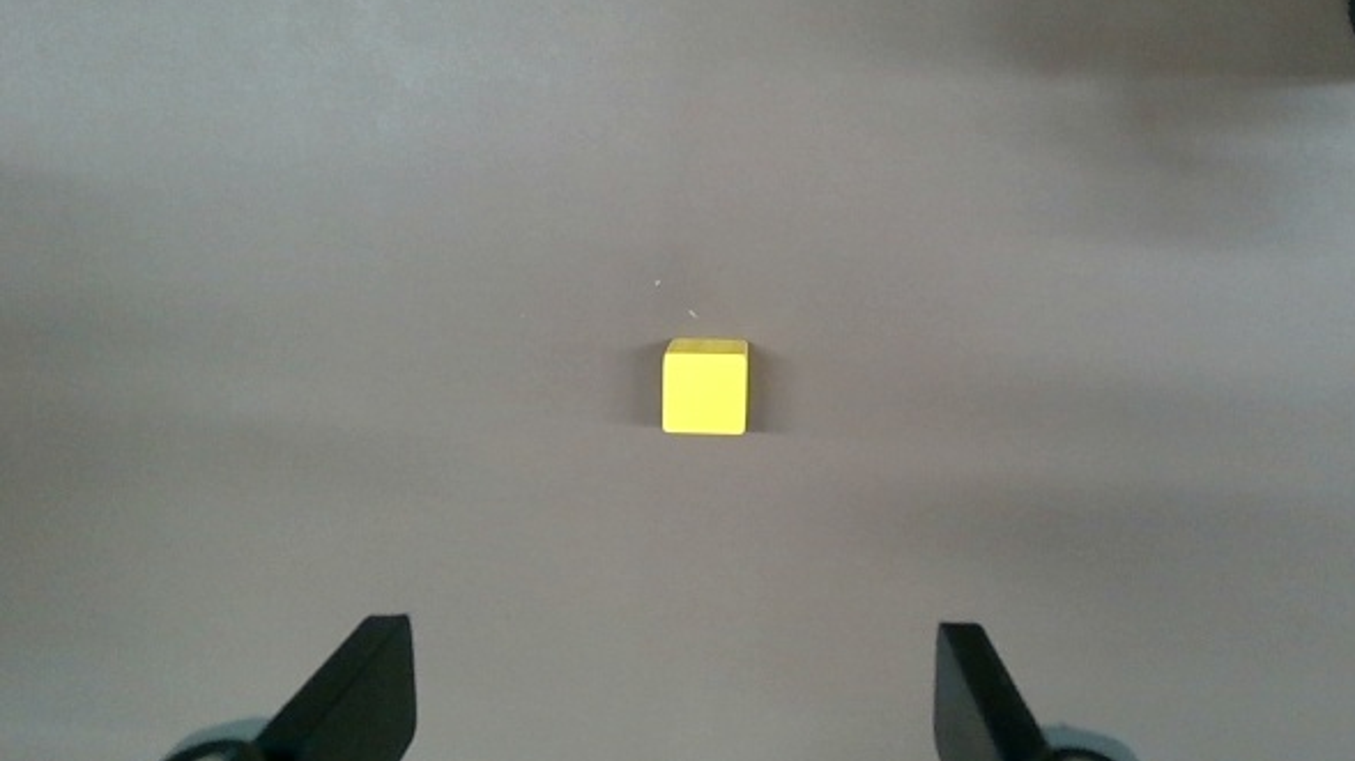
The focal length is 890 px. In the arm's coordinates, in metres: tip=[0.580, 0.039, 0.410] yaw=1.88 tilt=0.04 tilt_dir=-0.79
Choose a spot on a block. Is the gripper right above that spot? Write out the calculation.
Block: at (702, 387)
Spot straight below the gripper: (742, 326)
Error right in the picture ≈ -0.022 m
Error up in the picture ≈ -0.030 m
Picture right, in the arm's axes = (cos(yaw), sin(yaw)) = (cos(1.88), sin(1.88)) = (-0.304, 0.953)
Picture up, in the arm's axes = (-sin(yaw), cos(yaw)) = (-0.953, -0.304)
Move = error right × picture right + error up × picture up = -0.022 × (-0.304, 0.953) + (-0.030) × (-0.953, -0.304) = (0.035, -0.012) m
New position = tip + move = (0.580, 0.039) + (0.035, -0.012) = (0.615, 0.027) m
Distance to move = √(0.035² + (-0.012)²) = 0.037 m
Lined up (within 0.02 m)? 0.037 ≥ 0.02, so no
